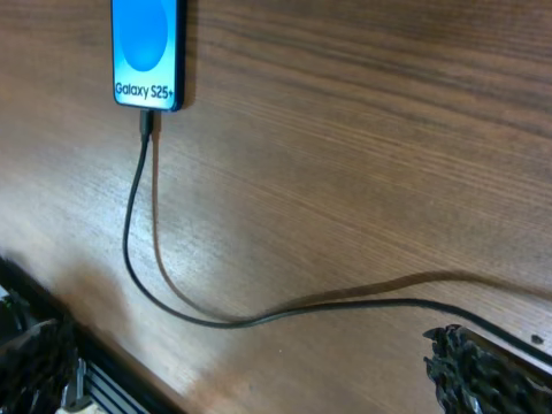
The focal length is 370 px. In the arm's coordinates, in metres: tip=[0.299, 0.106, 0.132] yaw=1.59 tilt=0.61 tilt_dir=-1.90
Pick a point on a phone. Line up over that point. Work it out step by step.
Phone: at (150, 21)
Where the gripper would land: (387, 220)
Gap right in the picture ≈ -0.177 m
Gap up in the picture ≈ 0.124 m
Picture right, in the arm's axes = (cos(yaw), sin(yaw)) = (cos(1.59), sin(1.59)) = (-0.019, 1.000)
Picture up, in the arm's axes = (-sin(yaw), cos(yaw)) = (-1.000, -0.019)
Move = gap right × picture right + gap up × picture up = -0.177 × (-0.019, 1.000) + 0.124 × (-1.000, -0.019) = (-0.121, -0.179) m
Target = tip + move = (0.299, 0.106) + (-0.121, -0.179) = (0.178, -0.073) m
Distance to move = √((-0.121)² + (-0.179)²) = 0.216 m
Lined up before the move (within 0.02 m)? 0.216 ≥ 0.02, so no
